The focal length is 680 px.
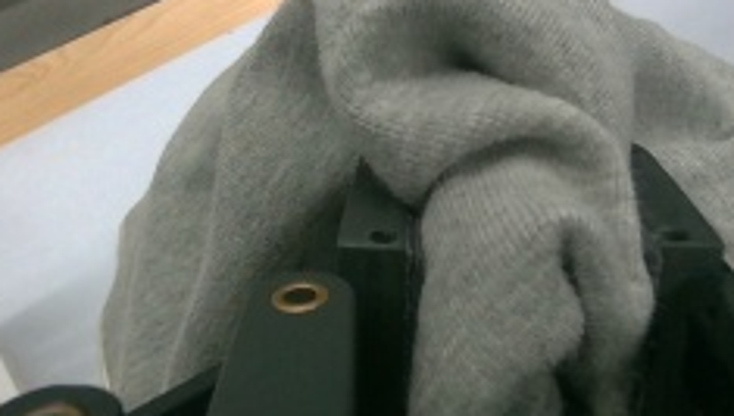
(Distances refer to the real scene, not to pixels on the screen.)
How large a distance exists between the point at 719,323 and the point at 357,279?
40mm

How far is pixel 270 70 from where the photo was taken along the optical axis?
0.349 ft

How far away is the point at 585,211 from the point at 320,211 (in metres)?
0.040

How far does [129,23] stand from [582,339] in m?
0.520

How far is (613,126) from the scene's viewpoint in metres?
0.081

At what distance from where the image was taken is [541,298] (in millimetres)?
71

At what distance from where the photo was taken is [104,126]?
43.4 cm

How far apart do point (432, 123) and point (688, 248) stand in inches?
1.29

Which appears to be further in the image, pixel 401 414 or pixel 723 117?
pixel 723 117

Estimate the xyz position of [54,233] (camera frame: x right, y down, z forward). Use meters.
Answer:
(-0.166, 0.012, 0.387)

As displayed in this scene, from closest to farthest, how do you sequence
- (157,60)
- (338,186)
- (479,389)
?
(479,389) → (338,186) → (157,60)

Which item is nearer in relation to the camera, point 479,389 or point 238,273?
point 479,389

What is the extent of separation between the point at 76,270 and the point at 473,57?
0.332m

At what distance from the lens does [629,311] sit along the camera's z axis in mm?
73

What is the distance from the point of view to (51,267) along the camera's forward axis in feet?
1.226

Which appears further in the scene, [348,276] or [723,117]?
[723,117]

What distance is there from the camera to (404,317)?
7.9 cm

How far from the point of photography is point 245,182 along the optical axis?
0.328 ft

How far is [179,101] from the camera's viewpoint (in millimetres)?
442

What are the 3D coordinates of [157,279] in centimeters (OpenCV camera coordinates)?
(-3.8, 1.3, 13.1)

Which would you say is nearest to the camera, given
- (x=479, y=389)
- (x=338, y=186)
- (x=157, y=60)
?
(x=479, y=389)

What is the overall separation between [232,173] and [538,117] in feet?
0.153

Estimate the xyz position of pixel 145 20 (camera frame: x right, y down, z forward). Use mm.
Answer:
(-168, -144, 528)
